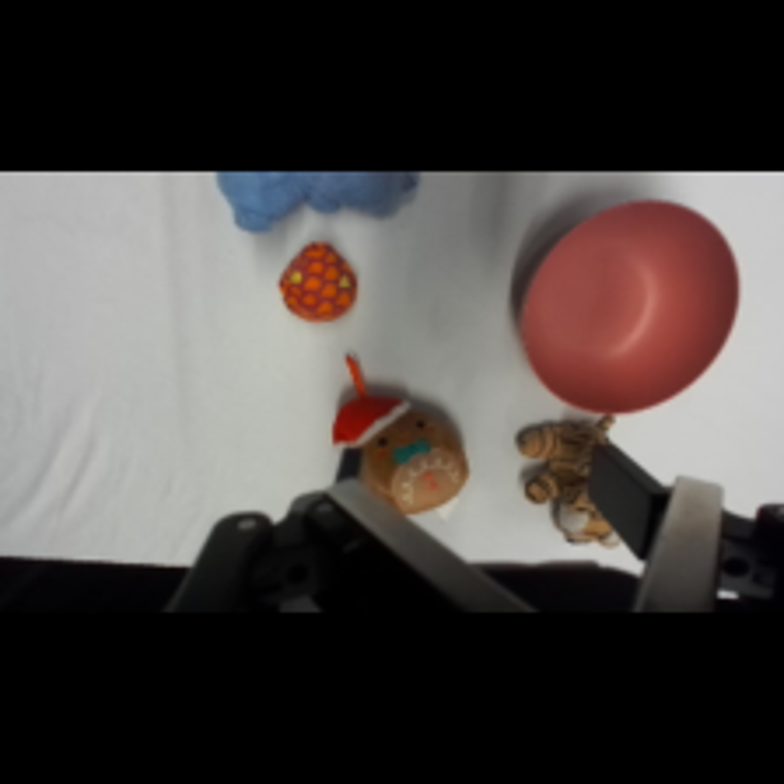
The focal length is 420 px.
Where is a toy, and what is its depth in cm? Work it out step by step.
Location: (320, 285)
Endpoints: (294, 261), (344, 311)
Size in the image = √((344 − 294)² + (311 − 261)²) = 71 px
Actual size ≈ 5.6 cm
Depth = focal length × actual size / size in the image = 420 × 5.6 / 71 = 33.1 cm
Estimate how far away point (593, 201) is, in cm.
37.4
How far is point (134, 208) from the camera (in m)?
0.379
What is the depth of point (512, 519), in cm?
48.0
